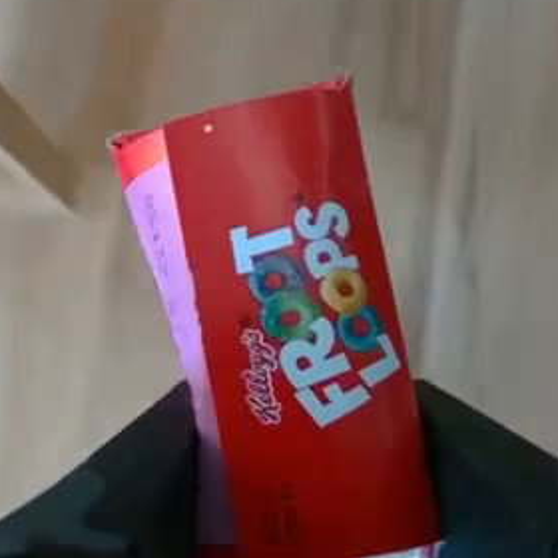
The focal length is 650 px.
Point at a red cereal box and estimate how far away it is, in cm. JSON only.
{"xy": [242, 176], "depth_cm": 9.0}
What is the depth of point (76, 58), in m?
0.30
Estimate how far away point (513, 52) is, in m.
0.27
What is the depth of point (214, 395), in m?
0.09
